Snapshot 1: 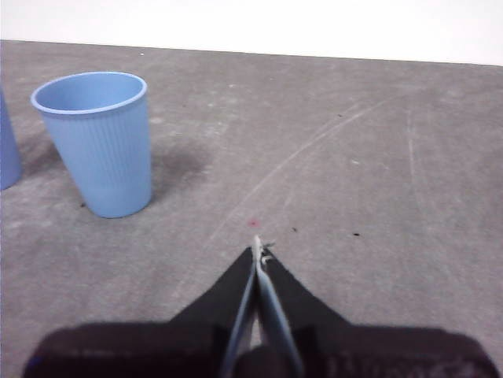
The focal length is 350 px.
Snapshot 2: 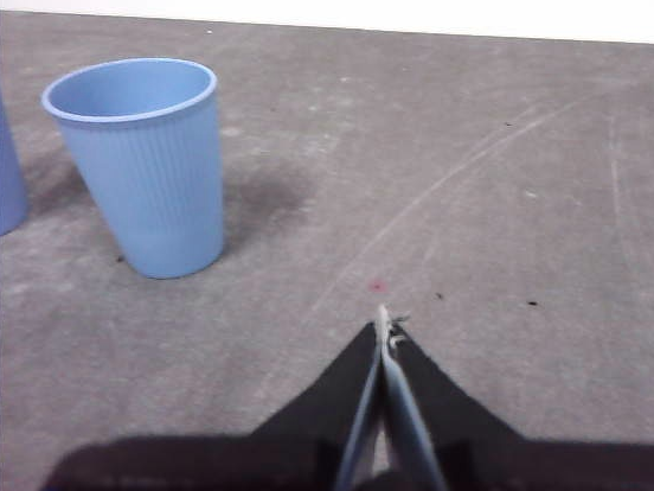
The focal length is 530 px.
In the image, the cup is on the left.
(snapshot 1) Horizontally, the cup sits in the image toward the left.
